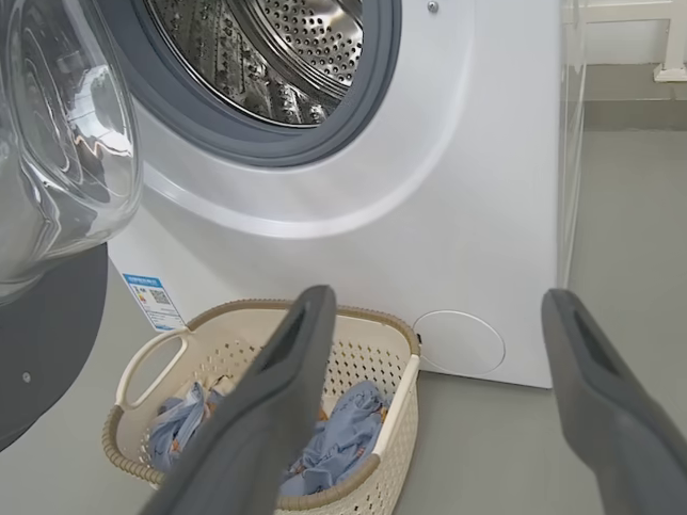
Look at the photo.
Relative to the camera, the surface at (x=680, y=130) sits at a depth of 100 cm.
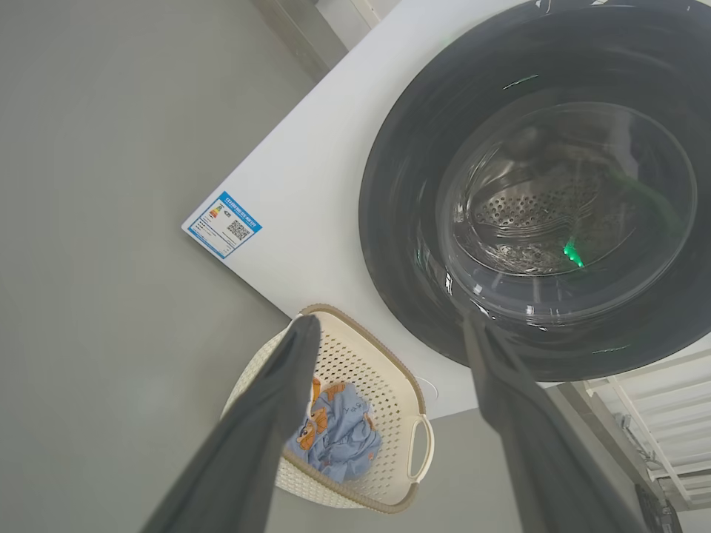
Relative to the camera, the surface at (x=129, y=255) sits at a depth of 51 cm.
